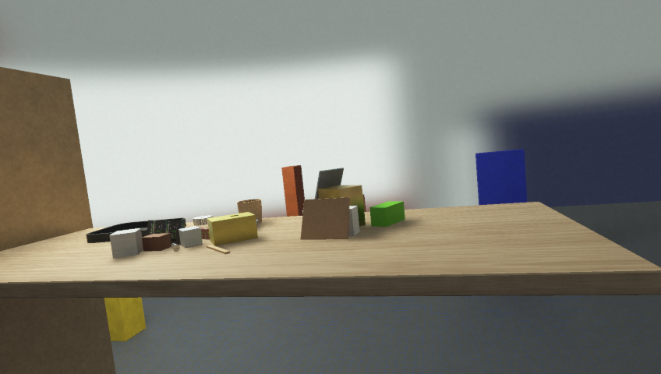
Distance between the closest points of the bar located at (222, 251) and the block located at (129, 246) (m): 0.15m
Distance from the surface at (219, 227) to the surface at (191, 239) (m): 0.07m
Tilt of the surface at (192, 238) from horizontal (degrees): 90°
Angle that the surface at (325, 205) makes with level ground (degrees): 65°
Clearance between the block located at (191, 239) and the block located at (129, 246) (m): 0.08m
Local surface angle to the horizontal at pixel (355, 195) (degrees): 90°
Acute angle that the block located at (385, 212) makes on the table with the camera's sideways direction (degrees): 53°
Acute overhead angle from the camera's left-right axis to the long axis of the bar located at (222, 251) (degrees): 52°
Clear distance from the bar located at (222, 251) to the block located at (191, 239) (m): 0.04m
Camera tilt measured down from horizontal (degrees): 5°
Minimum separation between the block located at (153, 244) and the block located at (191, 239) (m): 0.02m
